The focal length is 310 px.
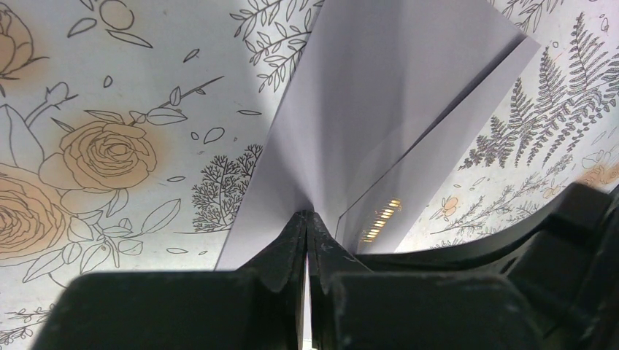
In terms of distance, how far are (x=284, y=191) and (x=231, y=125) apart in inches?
1.58

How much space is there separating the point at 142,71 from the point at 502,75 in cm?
15.5

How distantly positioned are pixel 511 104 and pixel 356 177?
0.094 meters

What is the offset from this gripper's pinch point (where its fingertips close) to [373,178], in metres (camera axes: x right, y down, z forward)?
(0.033, -0.019, 0.007)

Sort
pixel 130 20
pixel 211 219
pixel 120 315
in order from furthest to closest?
1. pixel 211 219
2. pixel 130 20
3. pixel 120 315

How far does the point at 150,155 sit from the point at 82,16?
0.144 ft

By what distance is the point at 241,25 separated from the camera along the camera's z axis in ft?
0.315

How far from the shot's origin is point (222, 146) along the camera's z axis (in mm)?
116

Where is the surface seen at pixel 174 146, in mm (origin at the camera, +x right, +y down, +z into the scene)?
(-48, -11, 109)

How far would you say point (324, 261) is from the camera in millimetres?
85

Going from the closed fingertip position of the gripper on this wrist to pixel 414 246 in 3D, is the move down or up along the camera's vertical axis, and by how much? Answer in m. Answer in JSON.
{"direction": "down", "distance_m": 0.027}

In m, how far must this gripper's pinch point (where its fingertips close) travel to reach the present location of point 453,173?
0.093

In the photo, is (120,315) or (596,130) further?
(596,130)

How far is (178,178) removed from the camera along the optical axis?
0.116 metres

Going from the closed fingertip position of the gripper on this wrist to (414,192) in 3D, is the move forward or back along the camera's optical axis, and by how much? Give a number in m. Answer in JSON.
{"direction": "forward", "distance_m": 0.027}

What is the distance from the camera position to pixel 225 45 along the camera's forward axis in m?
0.097

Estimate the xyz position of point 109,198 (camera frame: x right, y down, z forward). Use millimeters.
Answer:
(-72, 7, 111)

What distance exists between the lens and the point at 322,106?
12.2cm

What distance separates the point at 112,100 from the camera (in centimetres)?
9.4

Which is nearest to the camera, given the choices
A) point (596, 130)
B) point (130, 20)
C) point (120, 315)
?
point (120, 315)

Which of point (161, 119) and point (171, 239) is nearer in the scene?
point (161, 119)

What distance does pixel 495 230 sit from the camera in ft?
0.799

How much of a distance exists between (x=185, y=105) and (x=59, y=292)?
0.094 m

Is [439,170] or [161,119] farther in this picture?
[439,170]

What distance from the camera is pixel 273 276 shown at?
2.89 inches

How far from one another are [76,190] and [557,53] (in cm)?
22.1

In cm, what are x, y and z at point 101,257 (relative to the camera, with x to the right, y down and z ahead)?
(-8.3, 3.1, 12.2)
